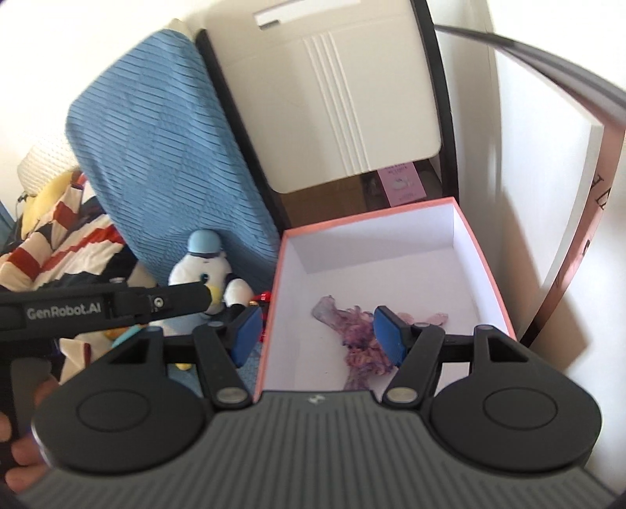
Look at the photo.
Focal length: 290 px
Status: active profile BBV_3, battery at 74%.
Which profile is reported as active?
BBV_3

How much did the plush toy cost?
Can't tell from the photo.

which one is more distant the point at (x=270, y=463) or the point at (x=187, y=347)
the point at (x=187, y=347)

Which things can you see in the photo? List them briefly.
Gripper, open box, purple bundle, blue fabric, plush toy, striped cloth, white folding chair or panel, hand

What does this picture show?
A black gripper with blue fingertips is held in front of an open box with a pinkish-purple bundle inside, beside a blue textured fabric, a plush toy and striped cloth.

Which is closest to the camera between the point at (x=395, y=491) and the blue ribbed fabric cushion at (x=164, y=157)?
the point at (x=395, y=491)

